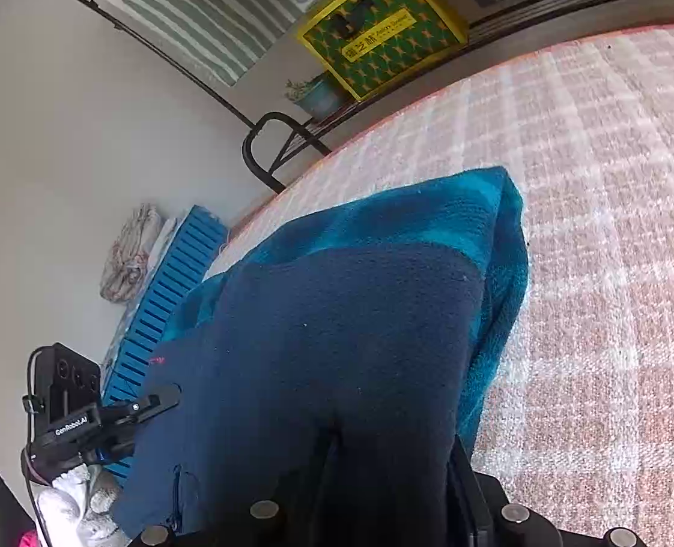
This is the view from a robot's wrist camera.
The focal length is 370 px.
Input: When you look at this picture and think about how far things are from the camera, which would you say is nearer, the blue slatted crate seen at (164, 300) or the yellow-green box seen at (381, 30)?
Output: The yellow-green box.
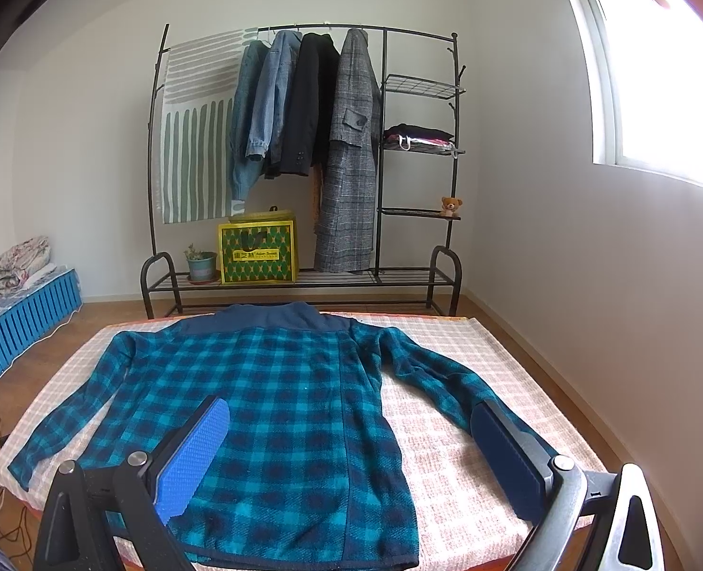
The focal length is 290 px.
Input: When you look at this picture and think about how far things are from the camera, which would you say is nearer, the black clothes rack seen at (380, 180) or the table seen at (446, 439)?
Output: The table.
